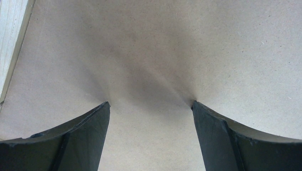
Estimate how far from the lens the board at (153, 53) is. 0.124 metres
Is the board at (153, 53) left or right of the gripper, and by how much? right: 0.002 metres
